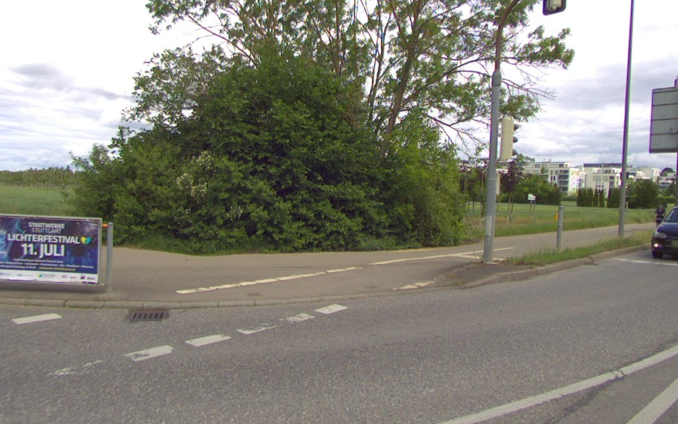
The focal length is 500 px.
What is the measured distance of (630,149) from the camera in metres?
20.7

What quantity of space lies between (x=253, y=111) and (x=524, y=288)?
8.82 m

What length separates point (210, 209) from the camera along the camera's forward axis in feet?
42.3

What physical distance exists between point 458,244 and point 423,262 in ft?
26.2

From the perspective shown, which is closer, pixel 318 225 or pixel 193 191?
pixel 193 191

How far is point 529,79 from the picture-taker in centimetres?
1789

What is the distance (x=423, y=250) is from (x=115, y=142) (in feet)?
32.1

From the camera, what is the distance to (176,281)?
314 inches

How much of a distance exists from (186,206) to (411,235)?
7626mm

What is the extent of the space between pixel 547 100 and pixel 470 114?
169 inches

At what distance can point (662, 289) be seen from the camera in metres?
9.16

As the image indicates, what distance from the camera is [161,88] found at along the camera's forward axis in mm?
13812

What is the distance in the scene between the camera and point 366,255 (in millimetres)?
12825

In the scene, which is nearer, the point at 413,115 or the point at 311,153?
the point at 311,153

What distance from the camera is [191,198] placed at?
13063mm

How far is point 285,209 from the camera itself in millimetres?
13259

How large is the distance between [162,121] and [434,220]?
31.2ft

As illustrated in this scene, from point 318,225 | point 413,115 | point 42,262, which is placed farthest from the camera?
point 413,115

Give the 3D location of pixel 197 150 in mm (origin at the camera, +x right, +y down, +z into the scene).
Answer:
(-4187, -1749, 14474)

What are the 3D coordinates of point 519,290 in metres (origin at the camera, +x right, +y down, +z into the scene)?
(2.92, 1.23, 8.65)

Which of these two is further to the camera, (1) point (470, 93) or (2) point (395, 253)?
(1) point (470, 93)

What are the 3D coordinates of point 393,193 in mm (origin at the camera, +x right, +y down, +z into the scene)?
(1767, -589, 16841)

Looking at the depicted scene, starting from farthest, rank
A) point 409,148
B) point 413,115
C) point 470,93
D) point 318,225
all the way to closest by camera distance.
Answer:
1. point 470,93
2. point 413,115
3. point 409,148
4. point 318,225
